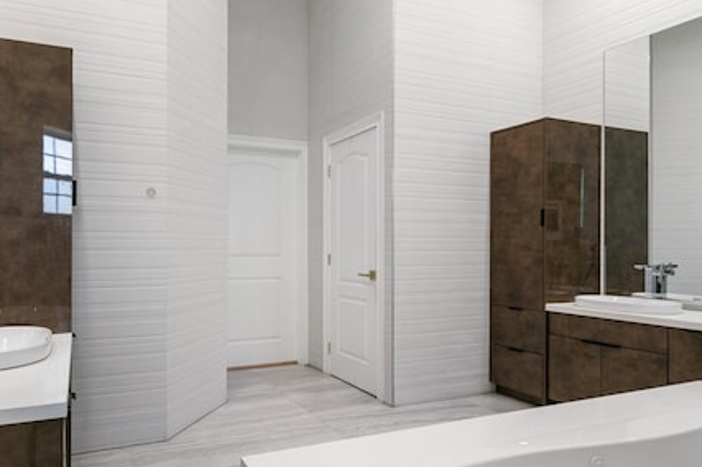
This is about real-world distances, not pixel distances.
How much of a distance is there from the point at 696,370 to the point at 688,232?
0.92m

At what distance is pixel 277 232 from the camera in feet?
15.5

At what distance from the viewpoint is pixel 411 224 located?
3.71 metres

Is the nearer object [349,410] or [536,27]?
[349,410]

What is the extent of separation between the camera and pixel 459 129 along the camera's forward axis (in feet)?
12.9

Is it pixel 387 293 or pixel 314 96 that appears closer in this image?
pixel 387 293

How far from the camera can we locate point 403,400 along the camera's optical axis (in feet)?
11.9

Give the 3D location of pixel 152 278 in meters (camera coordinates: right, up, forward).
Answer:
(-1.17, -0.27, 2.85)

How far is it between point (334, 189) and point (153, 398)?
2.32m

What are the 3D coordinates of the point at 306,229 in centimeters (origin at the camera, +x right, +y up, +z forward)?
(-44, 4, 482)

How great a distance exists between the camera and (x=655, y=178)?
11.2 feet

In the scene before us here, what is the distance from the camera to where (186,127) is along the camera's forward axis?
3115 mm

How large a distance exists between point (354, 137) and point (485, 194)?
112 cm

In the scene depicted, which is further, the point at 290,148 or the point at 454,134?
the point at 290,148

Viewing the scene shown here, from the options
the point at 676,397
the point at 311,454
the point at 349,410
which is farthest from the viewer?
the point at 349,410

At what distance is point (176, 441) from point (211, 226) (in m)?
1.39

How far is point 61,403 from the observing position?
1227 millimetres

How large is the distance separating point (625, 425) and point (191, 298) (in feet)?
7.95

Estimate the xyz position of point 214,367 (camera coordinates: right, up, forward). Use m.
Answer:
(-0.97, -0.95, 3.44)

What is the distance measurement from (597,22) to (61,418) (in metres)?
4.18

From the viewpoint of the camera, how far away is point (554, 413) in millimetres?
1618

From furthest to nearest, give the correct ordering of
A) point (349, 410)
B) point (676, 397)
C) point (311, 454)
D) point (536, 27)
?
point (536, 27) → point (349, 410) → point (676, 397) → point (311, 454)

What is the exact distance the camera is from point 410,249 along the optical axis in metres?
3.69
